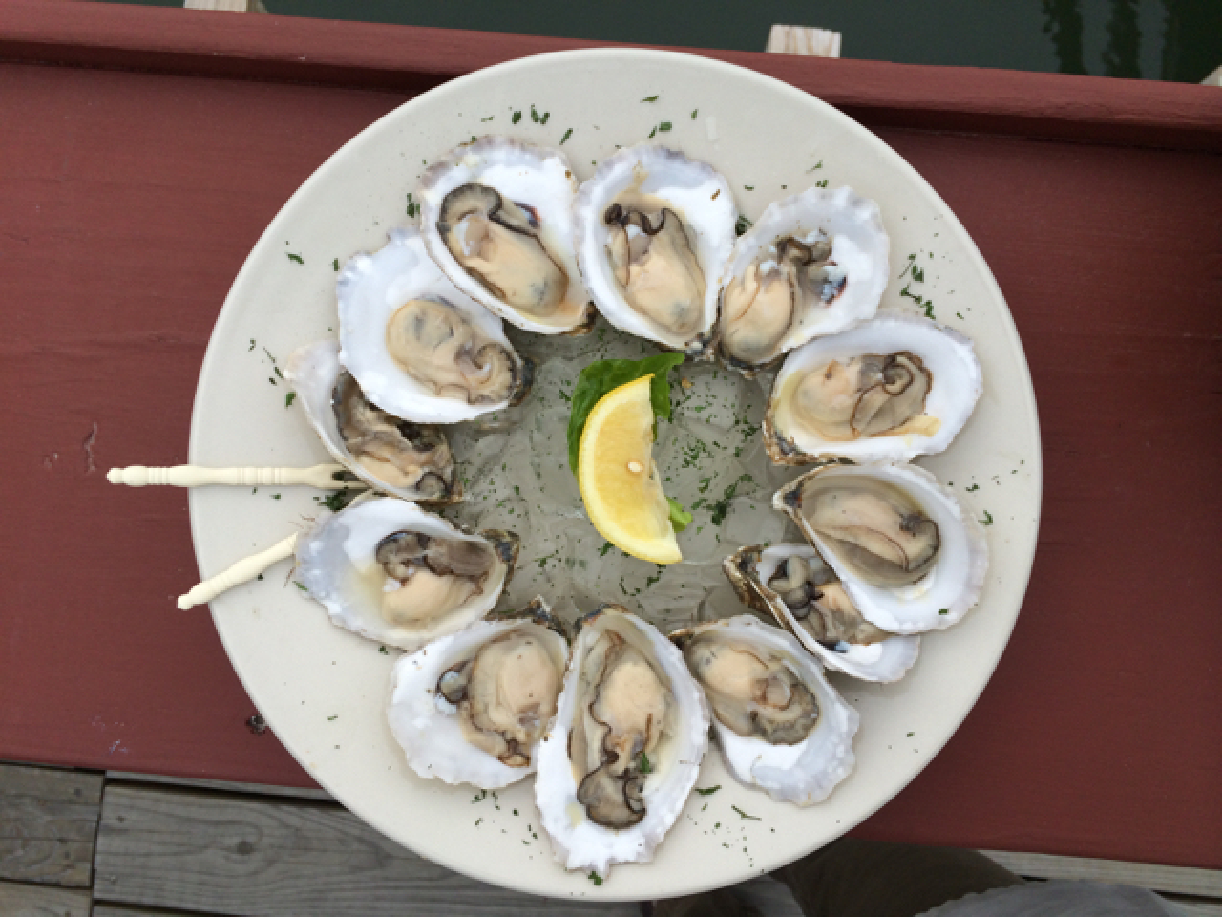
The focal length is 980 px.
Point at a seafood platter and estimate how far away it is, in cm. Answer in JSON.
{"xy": [489, 511], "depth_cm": 38.9}
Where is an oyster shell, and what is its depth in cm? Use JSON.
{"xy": [619, 744], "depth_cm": 37.3}
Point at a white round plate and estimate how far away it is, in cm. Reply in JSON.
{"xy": [358, 675], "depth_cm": 36.7}
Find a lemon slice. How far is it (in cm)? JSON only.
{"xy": [625, 476], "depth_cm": 34.4}
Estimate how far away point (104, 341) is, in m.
0.412
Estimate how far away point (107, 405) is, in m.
0.413
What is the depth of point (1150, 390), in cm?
40.3
